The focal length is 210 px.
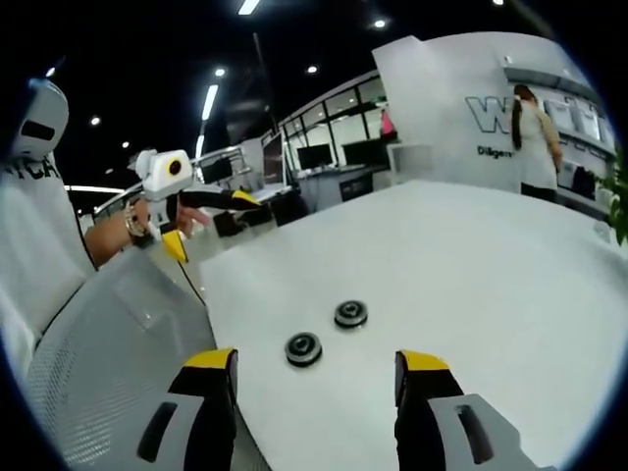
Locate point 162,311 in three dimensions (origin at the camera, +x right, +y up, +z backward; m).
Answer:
(-0.244, -0.098, -0.252)

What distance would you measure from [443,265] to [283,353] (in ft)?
0.98

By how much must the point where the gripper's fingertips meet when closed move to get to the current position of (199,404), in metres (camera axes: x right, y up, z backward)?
(-0.047, 0.005, 0.075)

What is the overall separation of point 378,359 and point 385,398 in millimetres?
51

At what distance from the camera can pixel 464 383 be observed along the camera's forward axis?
0.443 feet

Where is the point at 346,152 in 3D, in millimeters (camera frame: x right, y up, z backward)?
(546, 1753, -3434)

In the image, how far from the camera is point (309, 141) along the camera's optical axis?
4.31 m

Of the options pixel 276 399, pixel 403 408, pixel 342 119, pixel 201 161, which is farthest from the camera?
pixel 201 161

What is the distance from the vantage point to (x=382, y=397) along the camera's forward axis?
15.6 cm

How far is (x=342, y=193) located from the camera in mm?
2207

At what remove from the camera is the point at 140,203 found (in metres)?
0.23

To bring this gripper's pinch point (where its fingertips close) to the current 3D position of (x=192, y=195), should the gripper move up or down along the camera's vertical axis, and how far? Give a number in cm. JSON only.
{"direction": "up", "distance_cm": 14.3}

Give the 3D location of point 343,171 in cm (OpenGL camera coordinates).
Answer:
(31.3, 89.9, -224.7)

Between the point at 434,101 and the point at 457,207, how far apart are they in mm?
1943

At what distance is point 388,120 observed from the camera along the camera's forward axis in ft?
6.71

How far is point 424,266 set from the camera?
0.34m

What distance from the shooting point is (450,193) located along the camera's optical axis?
0.73 m

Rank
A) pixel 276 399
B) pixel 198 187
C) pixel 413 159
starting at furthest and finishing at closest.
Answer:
pixel 413 159, pixel 198 187, pixel 276 399

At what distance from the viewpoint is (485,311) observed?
0.667 ft

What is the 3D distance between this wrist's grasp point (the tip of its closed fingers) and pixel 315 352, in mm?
98

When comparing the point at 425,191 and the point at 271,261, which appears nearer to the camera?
the point at 271,261

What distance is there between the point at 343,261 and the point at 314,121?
4.49 m

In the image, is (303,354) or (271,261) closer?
(303,354)

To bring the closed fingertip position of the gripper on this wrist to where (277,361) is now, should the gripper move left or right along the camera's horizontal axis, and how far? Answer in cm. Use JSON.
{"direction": "left", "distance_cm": 5.2}

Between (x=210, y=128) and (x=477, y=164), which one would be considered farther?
(x=210, y=128)

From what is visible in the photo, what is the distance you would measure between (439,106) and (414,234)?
2.15 m

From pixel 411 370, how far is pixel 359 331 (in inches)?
6.98
